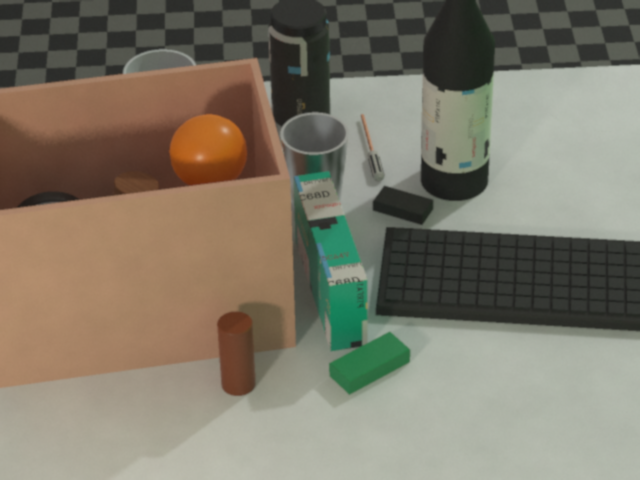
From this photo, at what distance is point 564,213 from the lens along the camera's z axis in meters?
2.185

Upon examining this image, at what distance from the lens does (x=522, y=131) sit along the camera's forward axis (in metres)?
2.298

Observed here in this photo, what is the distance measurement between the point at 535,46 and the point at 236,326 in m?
1.911

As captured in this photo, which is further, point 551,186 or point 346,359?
point 551,186

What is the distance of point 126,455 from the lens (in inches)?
75.65

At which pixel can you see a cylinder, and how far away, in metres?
(236, 353), 1.940 metres

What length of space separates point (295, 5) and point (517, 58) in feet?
4.968

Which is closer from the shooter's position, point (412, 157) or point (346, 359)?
point (346, 359)

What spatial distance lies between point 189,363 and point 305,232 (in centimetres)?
18.5

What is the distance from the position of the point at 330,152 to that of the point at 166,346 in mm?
279

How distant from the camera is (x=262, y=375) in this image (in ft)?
6.567

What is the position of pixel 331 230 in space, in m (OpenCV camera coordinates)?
(0.012, -0.010, 2.029)

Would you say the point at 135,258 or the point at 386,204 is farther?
the point at 386,204

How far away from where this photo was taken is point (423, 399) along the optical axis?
1.972 m

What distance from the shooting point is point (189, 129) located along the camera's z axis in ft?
6.404

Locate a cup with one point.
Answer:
[315,147]

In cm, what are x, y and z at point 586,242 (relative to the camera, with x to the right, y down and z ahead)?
(28.3, 0.3, 212.2)

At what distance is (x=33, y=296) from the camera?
1.925 meters

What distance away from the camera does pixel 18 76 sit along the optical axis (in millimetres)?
3682
